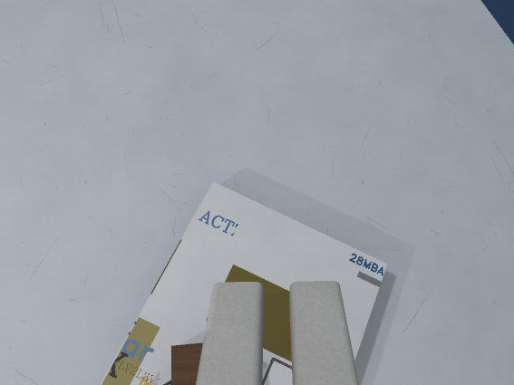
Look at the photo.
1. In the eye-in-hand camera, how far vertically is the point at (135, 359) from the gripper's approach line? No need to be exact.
Down by 5 inches
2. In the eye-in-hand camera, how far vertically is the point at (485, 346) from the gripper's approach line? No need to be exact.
Down by 7 inches
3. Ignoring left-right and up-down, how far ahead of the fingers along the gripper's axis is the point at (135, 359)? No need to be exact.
4 inches
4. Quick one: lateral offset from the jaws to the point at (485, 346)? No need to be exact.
Right by 5 inches
